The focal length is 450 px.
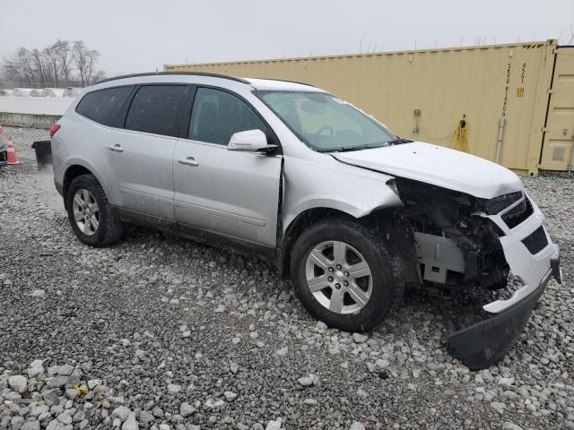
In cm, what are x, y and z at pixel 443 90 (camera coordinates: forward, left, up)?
(988, -343, 275)

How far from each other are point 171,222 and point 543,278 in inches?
116

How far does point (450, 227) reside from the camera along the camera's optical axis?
117 inches

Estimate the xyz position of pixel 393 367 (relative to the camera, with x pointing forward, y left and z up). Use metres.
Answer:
(2.87, -0.68, -0.98)

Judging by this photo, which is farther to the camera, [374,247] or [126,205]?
[126,205]

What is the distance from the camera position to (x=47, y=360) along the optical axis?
276cm

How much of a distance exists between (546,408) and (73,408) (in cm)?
259

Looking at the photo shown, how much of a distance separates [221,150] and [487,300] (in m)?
2.49

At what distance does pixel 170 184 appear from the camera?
12.8 feet

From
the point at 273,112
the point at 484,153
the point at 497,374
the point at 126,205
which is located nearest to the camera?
the point at 497,374

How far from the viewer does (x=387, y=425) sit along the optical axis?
7.76 feet

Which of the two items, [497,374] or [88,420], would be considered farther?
[497,374]

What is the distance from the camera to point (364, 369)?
9.29 ft

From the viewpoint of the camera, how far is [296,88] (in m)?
4.09

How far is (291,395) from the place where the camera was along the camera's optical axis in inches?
101

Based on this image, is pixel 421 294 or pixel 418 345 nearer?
pixel 418 345

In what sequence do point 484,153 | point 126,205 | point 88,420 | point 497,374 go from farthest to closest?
point 484,153 → point 126,205 → point 497,374 → point 88,420

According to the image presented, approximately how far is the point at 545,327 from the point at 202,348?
2524mm

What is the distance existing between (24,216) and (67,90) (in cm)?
1893

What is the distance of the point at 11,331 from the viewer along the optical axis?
3.05 meters

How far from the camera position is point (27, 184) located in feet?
26.8

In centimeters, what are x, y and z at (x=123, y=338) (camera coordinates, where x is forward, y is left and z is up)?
(307, 112, -84)

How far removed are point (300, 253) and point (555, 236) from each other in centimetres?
383
